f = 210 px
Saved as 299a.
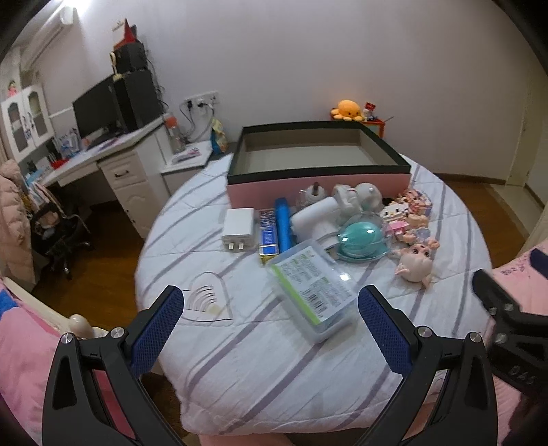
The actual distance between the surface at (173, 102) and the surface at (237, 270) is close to 1446 millimetres.
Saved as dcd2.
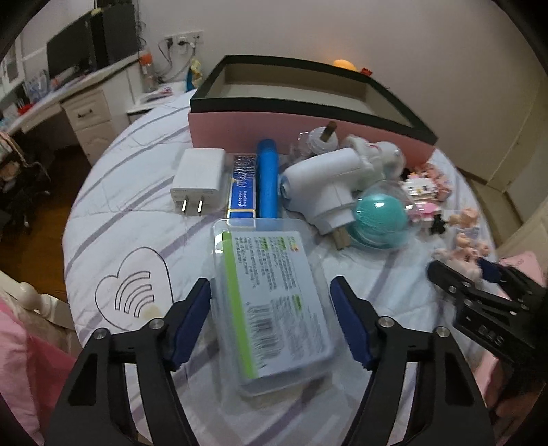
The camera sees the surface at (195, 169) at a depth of 155 millimetres.
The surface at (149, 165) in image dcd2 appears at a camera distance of 178 millimetres.
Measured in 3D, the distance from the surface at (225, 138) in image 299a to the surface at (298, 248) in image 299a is 1282 millimetres.
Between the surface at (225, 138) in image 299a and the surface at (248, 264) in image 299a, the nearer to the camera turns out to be the surface at (248, 264) in image 299a.
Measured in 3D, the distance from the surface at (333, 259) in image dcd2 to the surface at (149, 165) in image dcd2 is 186 millimetres.
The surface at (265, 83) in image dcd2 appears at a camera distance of 321 millimetres.
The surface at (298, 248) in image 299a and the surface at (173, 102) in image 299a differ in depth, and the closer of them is the surface at (298, 248) in image 299a.
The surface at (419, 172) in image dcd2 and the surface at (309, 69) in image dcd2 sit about 267 millimetres from each other.
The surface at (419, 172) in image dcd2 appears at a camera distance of 197 millimetres.
